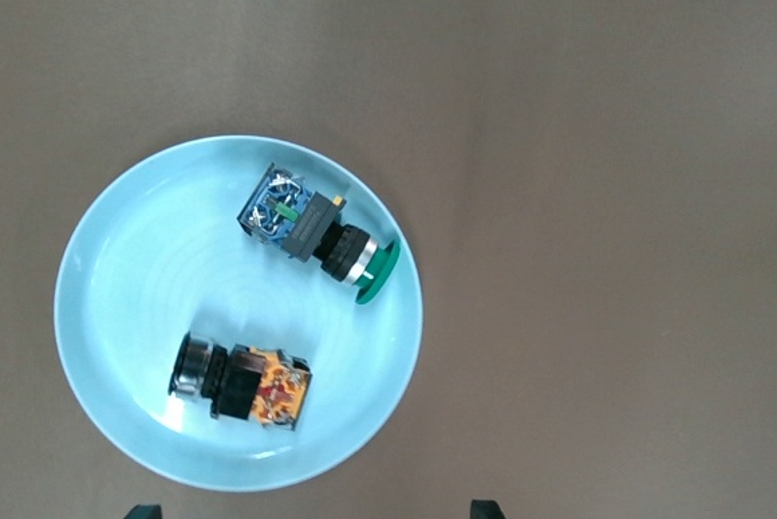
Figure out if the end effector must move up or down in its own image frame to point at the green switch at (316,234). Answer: up
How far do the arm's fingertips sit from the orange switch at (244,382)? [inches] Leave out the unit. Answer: 4.2
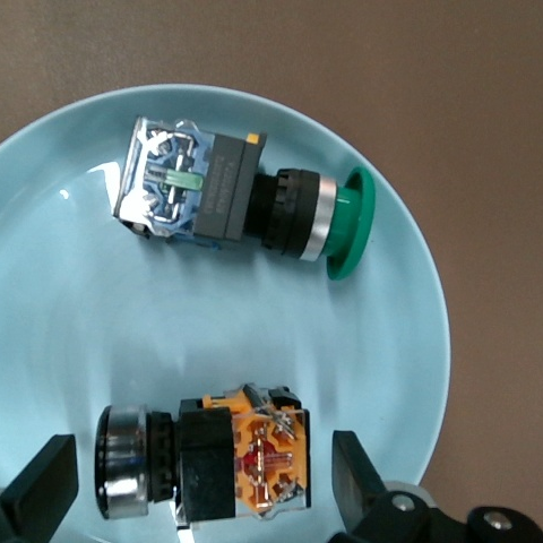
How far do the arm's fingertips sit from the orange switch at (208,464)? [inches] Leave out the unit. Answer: 1.2
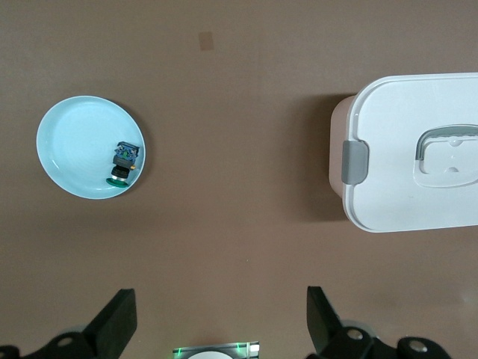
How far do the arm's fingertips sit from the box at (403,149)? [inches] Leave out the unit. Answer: 14.7
